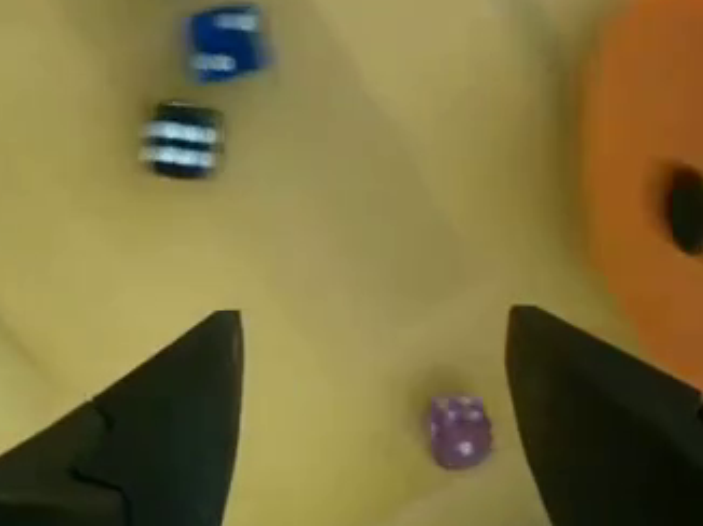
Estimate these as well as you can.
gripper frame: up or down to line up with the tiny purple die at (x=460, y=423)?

down

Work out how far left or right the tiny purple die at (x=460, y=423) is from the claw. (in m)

right by 0.021

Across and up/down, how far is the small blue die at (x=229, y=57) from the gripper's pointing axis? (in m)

left by 0.029 and up by 0.039

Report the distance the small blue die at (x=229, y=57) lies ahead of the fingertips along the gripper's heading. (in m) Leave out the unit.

0.044

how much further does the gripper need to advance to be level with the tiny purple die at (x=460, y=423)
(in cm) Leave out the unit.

4.4

